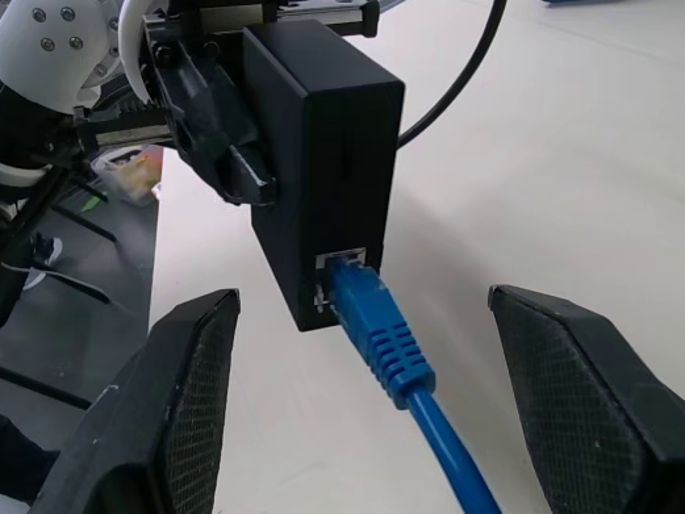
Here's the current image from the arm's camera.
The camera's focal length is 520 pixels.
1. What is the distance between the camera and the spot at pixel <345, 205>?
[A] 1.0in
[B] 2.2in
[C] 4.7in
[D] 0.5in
[C] 4.7in
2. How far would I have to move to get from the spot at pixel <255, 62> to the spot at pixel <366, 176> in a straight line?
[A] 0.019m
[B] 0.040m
[B] 0.040m
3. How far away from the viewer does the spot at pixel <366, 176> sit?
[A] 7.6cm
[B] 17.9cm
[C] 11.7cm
[C] 11.7cm
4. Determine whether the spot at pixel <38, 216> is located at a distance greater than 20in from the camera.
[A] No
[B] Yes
[A] No
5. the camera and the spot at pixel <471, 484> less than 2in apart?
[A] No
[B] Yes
[A] No
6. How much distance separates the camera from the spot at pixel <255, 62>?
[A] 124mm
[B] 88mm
[A] 124mm
